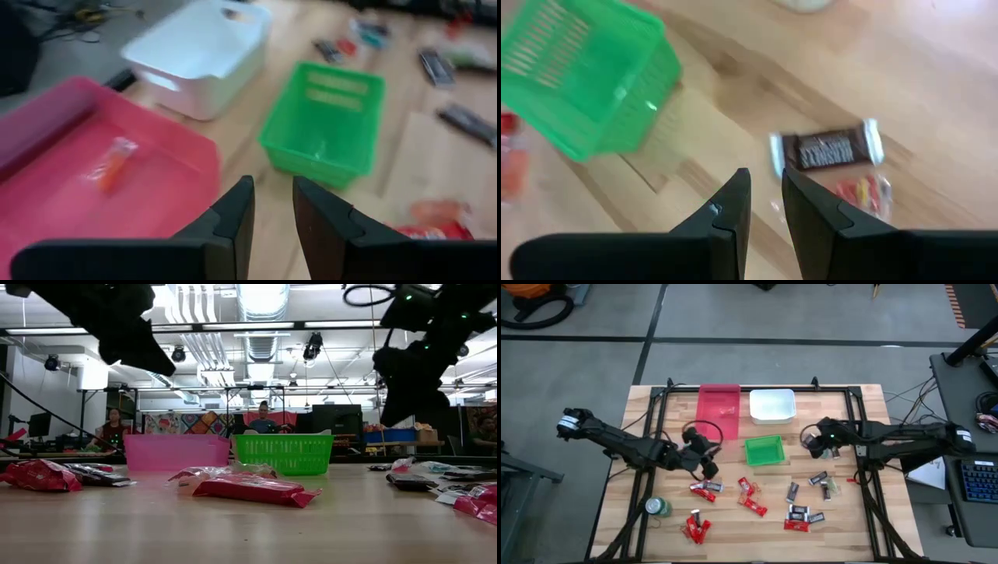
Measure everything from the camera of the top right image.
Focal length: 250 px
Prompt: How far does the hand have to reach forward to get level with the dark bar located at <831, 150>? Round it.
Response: 7 cm from the fingertips.

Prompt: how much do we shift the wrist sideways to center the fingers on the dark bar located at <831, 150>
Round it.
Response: 5 cm to the right or so.

